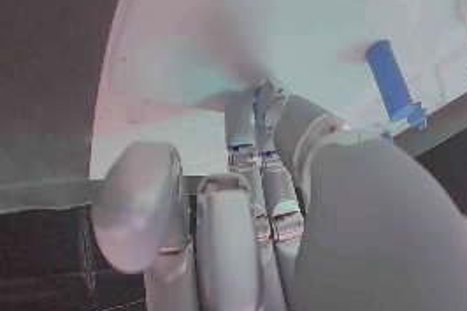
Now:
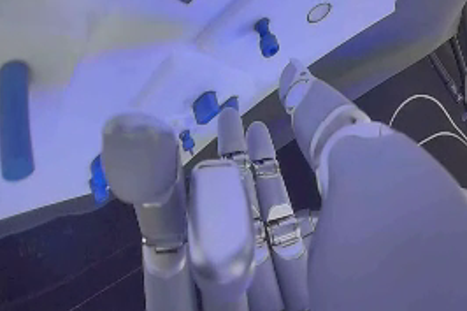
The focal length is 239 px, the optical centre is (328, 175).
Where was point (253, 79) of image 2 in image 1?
[438, 98]
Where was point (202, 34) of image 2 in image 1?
[443, 59]
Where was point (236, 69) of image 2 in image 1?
[438, 87]
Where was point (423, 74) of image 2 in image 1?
out of view
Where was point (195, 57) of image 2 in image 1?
[429, 73]
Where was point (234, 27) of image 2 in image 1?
[459, 58]
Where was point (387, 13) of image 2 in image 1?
out of view
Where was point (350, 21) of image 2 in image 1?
out of view
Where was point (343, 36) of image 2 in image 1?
out of view
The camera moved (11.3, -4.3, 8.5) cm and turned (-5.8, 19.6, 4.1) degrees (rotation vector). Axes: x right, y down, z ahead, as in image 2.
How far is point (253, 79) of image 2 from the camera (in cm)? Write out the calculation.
Same point in image 1: (438, 98)
Lens distortion: too large to triangulate
Depth ≈ 23.4 cm
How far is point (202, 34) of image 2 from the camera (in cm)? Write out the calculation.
Same point in image 1: (443, 59)
Lens distortion: too large to triangulate
Depth ≈ 13.4 cm
